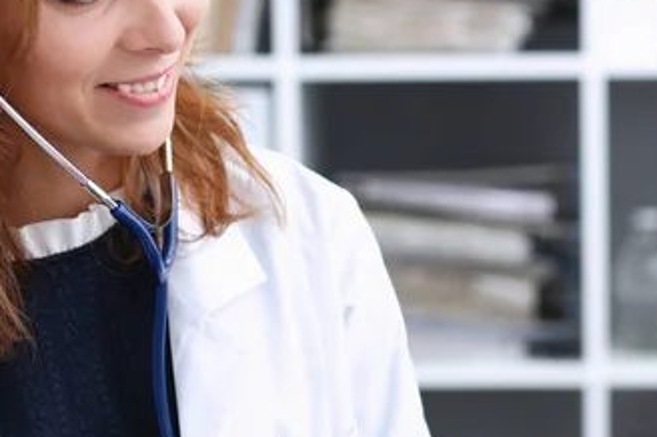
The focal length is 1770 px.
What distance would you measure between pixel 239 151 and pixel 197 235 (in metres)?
0.09

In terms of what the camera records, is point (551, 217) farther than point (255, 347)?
Yes

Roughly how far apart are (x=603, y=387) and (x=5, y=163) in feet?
4.61

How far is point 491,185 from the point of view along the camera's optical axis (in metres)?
2.65

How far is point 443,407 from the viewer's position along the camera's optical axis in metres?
3.08

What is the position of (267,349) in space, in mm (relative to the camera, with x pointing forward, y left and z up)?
(1467, 51, -109)

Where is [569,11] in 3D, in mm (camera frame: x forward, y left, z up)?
(2736, -375, 322)

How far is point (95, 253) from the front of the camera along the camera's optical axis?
1462 mm

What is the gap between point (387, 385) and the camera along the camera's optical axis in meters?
1.48

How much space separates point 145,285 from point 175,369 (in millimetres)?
81

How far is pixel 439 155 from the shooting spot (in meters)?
3.02

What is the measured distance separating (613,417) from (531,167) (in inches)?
20.0

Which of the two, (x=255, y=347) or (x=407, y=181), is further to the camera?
(x=407, y=181)

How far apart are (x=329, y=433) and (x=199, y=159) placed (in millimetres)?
257

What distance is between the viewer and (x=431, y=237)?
2.63 meters

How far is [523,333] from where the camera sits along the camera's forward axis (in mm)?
2672

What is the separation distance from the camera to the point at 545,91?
9.83 ft

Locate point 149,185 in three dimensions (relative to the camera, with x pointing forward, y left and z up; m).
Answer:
(1.49, 0.15, 0.03)

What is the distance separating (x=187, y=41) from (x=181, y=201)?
17 cm

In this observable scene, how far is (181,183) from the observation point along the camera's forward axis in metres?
1.50

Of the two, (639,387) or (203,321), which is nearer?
(203,321)
